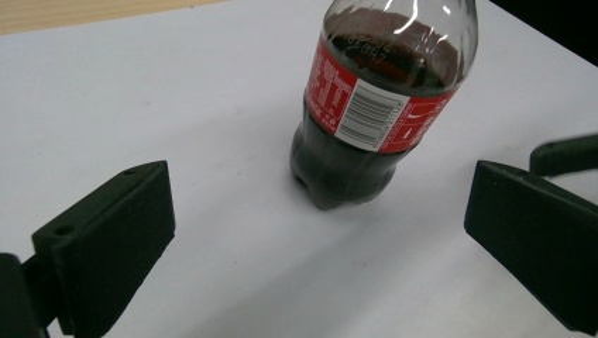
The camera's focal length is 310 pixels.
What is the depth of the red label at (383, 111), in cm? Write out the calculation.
Physical span ≈ 5.5 cm
Edge pixels: (309, 83), (426, 127)
Span in pixels = √((426 − 309)² + (127 − 83)²) = 125 px
Distance = focal length × physical span / span in pixels = 310 × 5.5 / 125 = 13.6 cm
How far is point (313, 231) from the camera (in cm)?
17.9
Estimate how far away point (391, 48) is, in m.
0.113
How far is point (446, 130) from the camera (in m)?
0.251
